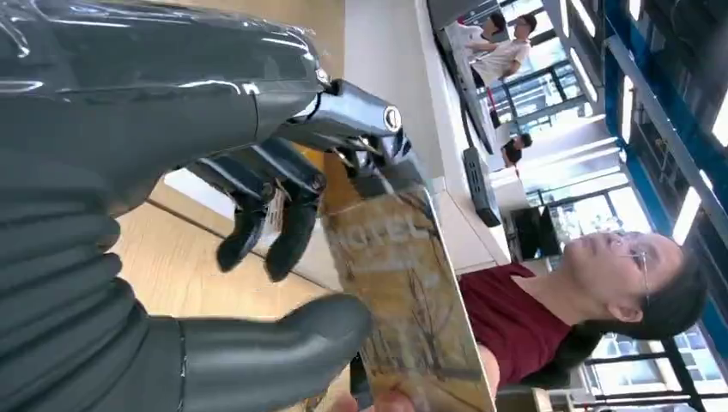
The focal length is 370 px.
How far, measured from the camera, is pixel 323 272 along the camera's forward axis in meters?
0.478

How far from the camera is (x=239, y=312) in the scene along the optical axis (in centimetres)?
37.6
